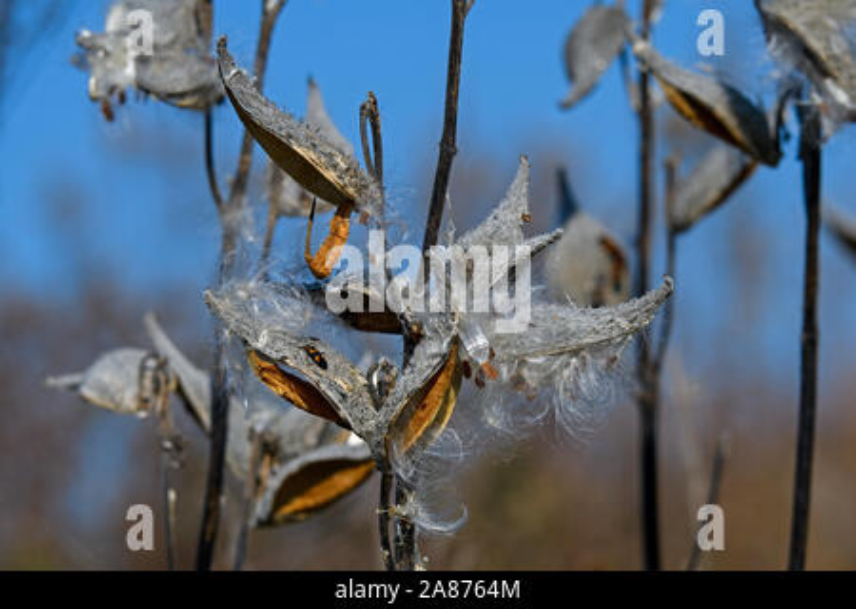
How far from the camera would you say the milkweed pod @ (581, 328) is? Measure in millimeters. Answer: 628 millimeters
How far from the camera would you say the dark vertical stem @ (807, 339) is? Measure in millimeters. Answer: 808 millimeters
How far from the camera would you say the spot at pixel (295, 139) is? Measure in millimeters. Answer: 621 millimeters
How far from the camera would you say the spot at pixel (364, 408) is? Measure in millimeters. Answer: 624 millimeters
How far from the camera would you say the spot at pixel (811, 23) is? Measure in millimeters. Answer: 799 millimeters
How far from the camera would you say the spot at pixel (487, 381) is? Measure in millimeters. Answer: 646 millimeters
